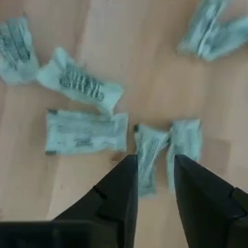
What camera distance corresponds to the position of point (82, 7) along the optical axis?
7.81 inches

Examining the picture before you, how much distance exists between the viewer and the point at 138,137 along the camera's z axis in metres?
0.20

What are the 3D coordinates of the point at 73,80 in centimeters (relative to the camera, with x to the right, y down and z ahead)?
(-3.5, -3.1, 18.7)

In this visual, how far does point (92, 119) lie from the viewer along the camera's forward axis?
0.19 meters

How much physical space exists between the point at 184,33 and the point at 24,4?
121 mm

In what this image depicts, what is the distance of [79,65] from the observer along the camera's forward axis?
19.8cm

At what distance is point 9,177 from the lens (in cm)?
19.0

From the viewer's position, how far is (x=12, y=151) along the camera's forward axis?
19.1cm

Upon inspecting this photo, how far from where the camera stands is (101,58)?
0.656ft

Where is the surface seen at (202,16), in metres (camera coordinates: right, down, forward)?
(0.060, -0.082, 0.198)

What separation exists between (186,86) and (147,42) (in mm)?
46

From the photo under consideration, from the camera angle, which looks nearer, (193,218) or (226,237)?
(226,237)

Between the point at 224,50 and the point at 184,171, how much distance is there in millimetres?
153

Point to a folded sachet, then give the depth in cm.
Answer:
[150, 150], 19.5 cm

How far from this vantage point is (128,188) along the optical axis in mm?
75

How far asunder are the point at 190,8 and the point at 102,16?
7.1 centimetres

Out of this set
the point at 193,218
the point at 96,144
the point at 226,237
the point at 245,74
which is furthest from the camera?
the point at 245,74

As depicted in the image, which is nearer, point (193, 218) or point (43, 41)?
point (193, 218)
